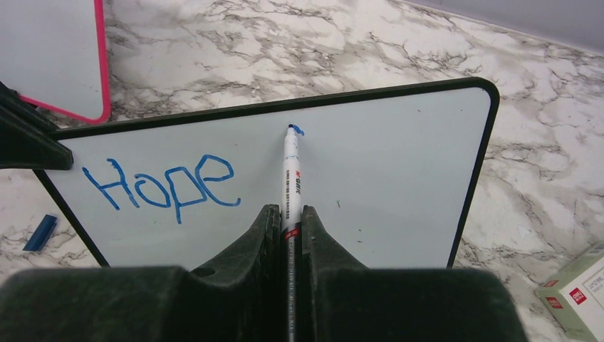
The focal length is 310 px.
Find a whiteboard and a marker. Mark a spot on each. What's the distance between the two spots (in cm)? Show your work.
Whiteboard: at (393, 142), depth ≈ 20.9 cm
Marker: at (292, 196), depth ≈ 14.8 cm
Gap across the image ≈ 7.3 cm
Depth gap = 20.9 − 14.8 = 6.1 cm
Distance = √(gap across the image² + depth gap²) = √(7.3² + 6.1²) = 9.5 cm
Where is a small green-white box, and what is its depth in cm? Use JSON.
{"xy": [571, 293], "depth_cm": 30.9}
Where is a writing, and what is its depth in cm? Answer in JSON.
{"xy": [170, 199], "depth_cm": 21.4}
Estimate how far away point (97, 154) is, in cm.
18.9
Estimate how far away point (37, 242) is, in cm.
32.9
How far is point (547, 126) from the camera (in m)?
0.42
